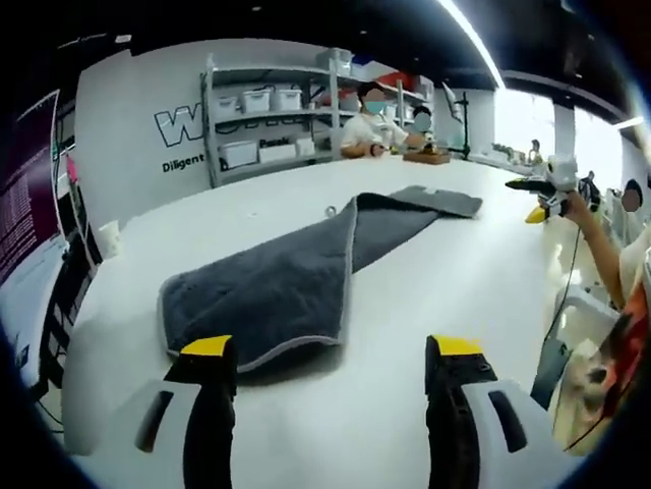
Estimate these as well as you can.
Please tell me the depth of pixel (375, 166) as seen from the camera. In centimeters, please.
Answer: 108.2 centimeters
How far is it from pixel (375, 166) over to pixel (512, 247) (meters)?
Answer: 0.894 meters
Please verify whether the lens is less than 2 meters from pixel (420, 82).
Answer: No
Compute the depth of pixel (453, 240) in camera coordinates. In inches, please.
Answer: 13.2 inches
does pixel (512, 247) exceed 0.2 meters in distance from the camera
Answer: Yes
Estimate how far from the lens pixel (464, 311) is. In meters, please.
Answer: 0.198 meters
